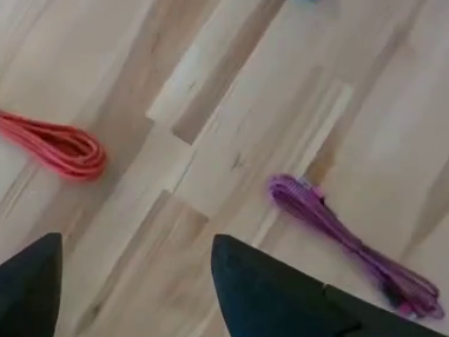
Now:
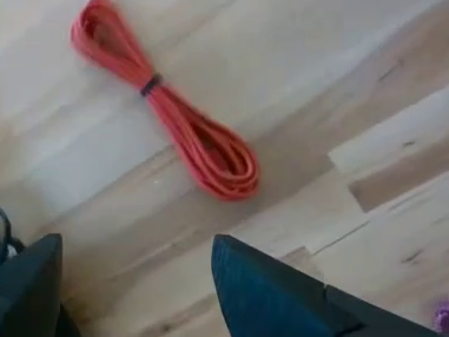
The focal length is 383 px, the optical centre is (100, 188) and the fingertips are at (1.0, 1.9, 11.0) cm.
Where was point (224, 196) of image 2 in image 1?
[86, 176]
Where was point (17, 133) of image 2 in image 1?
out of view
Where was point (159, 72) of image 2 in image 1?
out of view
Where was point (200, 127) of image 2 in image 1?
[45, 133]
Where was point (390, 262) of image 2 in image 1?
[224, 172]
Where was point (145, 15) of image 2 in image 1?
out of view
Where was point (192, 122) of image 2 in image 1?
[36, 131]
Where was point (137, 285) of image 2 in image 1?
[62, 281]
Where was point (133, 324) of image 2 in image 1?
[71, 321]
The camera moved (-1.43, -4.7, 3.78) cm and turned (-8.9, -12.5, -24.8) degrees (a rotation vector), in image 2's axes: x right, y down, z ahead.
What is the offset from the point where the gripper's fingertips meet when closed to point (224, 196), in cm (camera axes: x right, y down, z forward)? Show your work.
Same point in image 1: (86, 176)
Lens distortion: small
With the camera's turn undone = (86, 176) rotated by (8.9, 12.5, 24.8) degrees = (188, 130)
Parallax in y = 130 - 196 = -66 px
Pixels from centre = 130 - 188 = -58 px
Depth = (focal length * move down - pixels from centre * move ahead) / parallax = (383 * (-4.7) - (-58) * 3.78) / (-66) = (-1800.1 - (-219.24)) / (-66) = -1580.86 / (-66) = 24.0 cm
Right of the camera = (x - centre x) * depth / focal length = (224 - 100) * 24.0 / 383 = 7.8 cm
Down from the camera = (y - centre y) * depth / focal length = (196 - 188) * 24.0 / 383 = 0.5 cm
From the fingertips = (right, down, depth) - fingertips = (7.8, 0.5, 24.0) - (1.0, 1.9, 11.0) = (6.8, -1.4, 13.0) cm
Between the fingers? no
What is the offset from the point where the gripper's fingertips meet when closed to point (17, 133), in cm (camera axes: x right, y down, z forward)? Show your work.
Same point in image 1: out of view, so can't triangulate
Depth ≈ 27.7 cm
Right of the camera = (x - centre x) * depth / focal length = (17 - 100) * 27.7 / 383 = -6.0 cm
Down from the camera = (y - centre y) * depth / focal length = (133 - 188) * 27.7 / 383 = -4.0 cm
From the fingertips = (right, down, depth) - fingertips = (-6.0, -4.0, 27.7) - (1.0, 1.9, 11.0) = (-7.0, -5.9, 16.7) cm
Between the fingers? no
